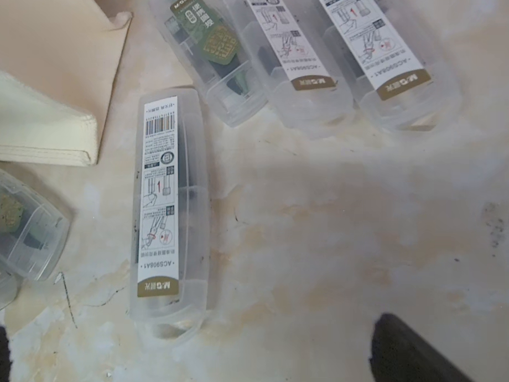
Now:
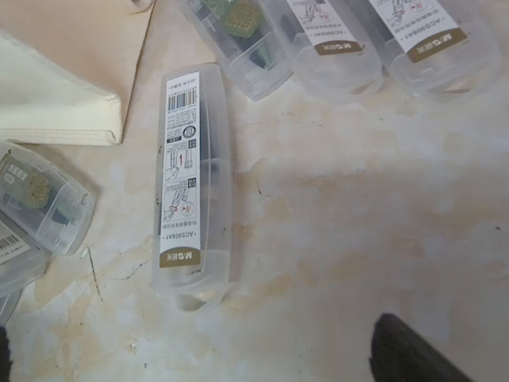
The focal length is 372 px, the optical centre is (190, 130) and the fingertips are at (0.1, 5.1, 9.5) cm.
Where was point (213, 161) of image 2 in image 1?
[191, 188]
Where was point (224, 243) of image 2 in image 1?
[202, 271]
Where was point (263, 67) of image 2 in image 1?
[239, 94]
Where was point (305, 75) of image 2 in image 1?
[281, 106]
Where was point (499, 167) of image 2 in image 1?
[458, 201]
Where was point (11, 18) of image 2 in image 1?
out of view
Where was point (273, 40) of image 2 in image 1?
[250, 68]
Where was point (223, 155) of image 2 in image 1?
[201, 182]
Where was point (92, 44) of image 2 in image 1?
[67, 63]
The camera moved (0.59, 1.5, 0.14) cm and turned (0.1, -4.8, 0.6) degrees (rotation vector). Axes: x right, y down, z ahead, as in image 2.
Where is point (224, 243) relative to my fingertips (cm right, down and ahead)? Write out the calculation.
In image 1: (202, 271)
Lens distortion: small
Corrected for the turn = (202, 271) rotated by (-0.1, 4.8, -0.6) degrees = (235, 272)
Disparity in y = 272 - 243 = 29 px
Pixels from centre = 272 - 130 = 142 px
Depth = (focal length * move down - pixels from centre * move ahead) / disparity = (372 * 1.5 - 142 * 0.14) / 29 = (558 - 19.88) / 29 = 538.12 / 29 = 18.6 cm
Right of the camera ≈ 1.7 cm
Down from the camera ≈ 5.3 cm
Offset = (right, down, depth) - fingertips = (1.7, 5.3, 18.6) - (0.1, 5.1, 9.5) = (1.6, 0.2, 9.1) cm
Between the fingers? no
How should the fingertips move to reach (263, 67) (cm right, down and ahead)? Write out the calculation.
In image 1: (239, 94)
Lens distortion: small
Corrected for the turn = (239, 94) rotated by (-0.1, 4.8, -0.6) degrees = (271, 93)
Disparity in y = 93 - 67 = 26 px
Pixels from centre = 93 - 130 = -37 px
Depth = (focal length * move down - pixels from centre * move ahead) / disparity = (372 * 1.5 - (-37) * 0.14) / 26 = (558 - (-5.18)) / 26 = 563.18 / 26 = 21.7 cm
Right of the camera ≈ 4.3 cm
Down from the camera ≈ -3.4 cm
Offset = (right, down, depth) - fingertips = (4.3, -3.4, 21.7) - (0.1, 5.1, 9.5) = (4.2, -8.5, 12.2) cm
Between the fingers? no
